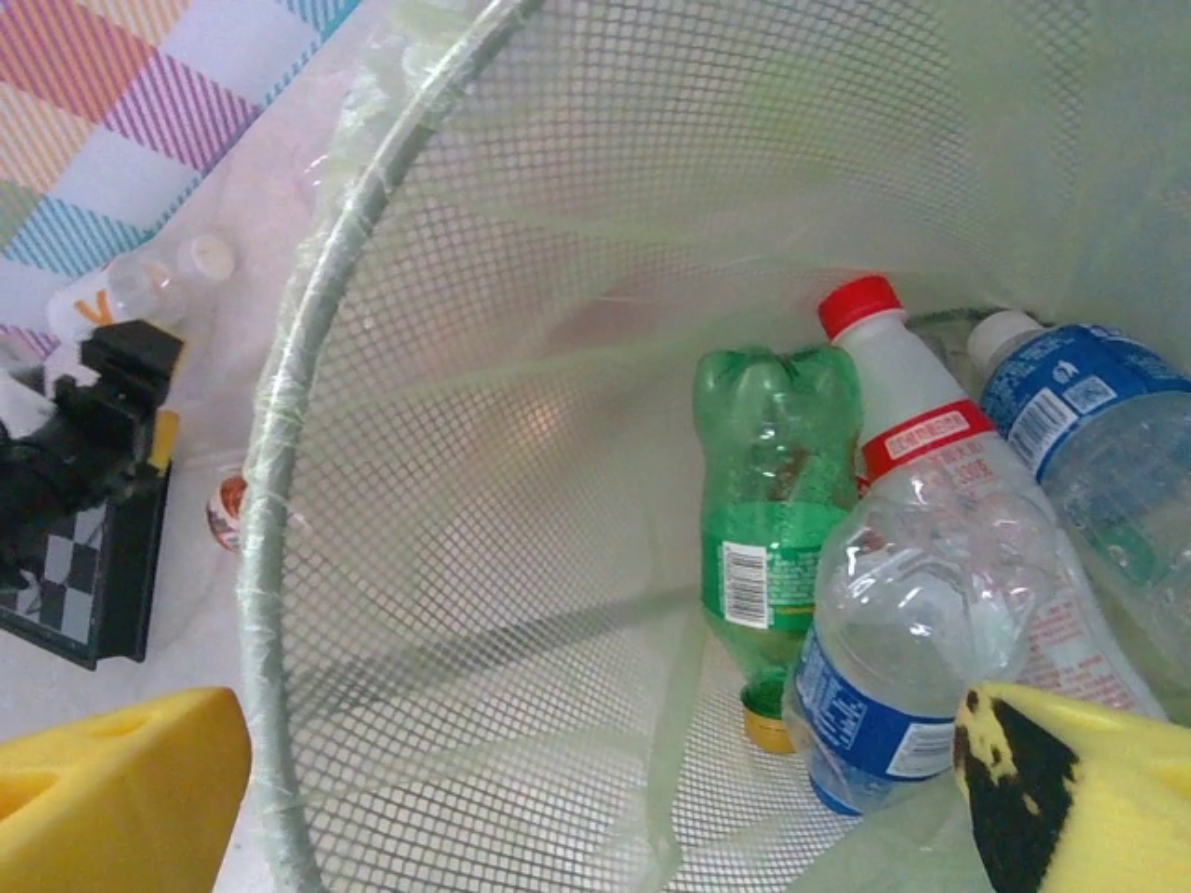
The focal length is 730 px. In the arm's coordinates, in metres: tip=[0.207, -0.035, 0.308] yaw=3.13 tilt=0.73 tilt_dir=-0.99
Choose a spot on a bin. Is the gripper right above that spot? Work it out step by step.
Bin: pixel (540, 503)
Spot straight below the gripper: (803, 619)
Gap right in the picture: about -0.075 m
Gap up in the picture: about 0.035 m
Picture right, in the arm's axes = (cos(yaw), sin(yaw)) = (cos(3.13), sin(3.13)) = (-1.000, 0.012)
Picture up, in the arm's axes = (-sin(yaw), cos(yaw)) = (-0.012, -1.000)
Move = gap right * picture right + gap up * picture up = -0.075 * (-1.000, 0.012) + 0.035 * (-0.012, -1.000) = (0.075, -0.036) m
Target = tip + move = (0.207, -0.035) + (0.075, -0.036) = (0.282, -0.071) m
Length of the move = sqrt(0.075^2 + (-0.036)^2) = 0.083 m
Lined up (within 0.02 m)? 0.083 >= 0.02, so no
